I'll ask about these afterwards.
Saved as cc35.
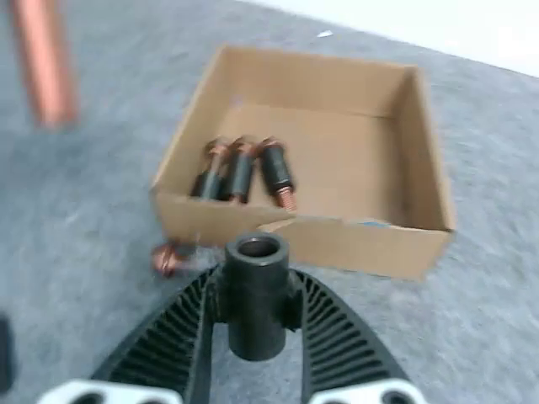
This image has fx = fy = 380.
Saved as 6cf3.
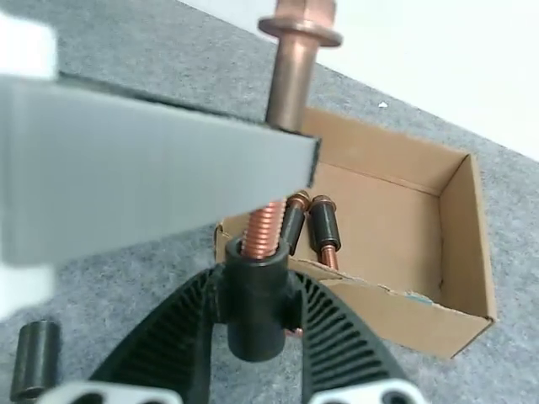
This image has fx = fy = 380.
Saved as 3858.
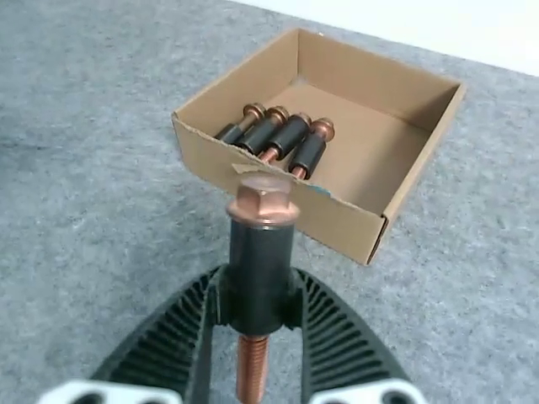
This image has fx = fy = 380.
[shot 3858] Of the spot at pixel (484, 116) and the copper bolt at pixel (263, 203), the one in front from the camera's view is the copper bolt at pixel (263, 203).
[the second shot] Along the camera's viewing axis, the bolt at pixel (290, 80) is 8.8 centimeters out.
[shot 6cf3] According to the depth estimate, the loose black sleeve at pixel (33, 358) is 18.1 centimeters from the camera.
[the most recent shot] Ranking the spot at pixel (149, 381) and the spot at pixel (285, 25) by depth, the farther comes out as the spot at pixel (285, 25).
